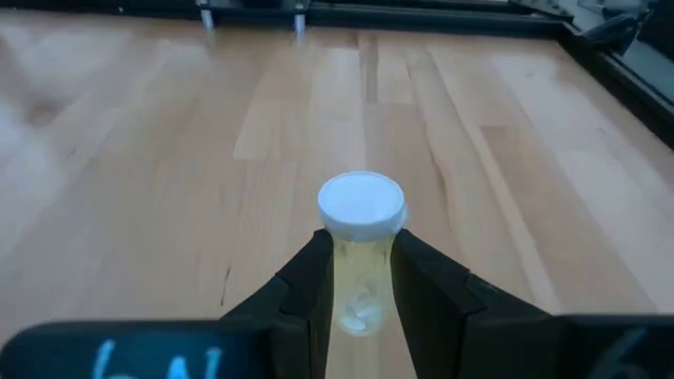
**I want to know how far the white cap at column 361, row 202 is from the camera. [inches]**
Looks like 4.2 inches.

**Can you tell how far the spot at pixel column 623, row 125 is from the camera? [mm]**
It's about 289 millimeters away.

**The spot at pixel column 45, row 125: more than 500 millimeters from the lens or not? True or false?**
False.

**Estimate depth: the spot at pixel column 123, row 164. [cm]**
Estimated at 22.9 centimeters.

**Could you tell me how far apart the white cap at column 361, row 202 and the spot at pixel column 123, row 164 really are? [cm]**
About 19.6 centimeters, straight-line.

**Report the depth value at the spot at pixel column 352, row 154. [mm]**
It's 248 millimeters away.

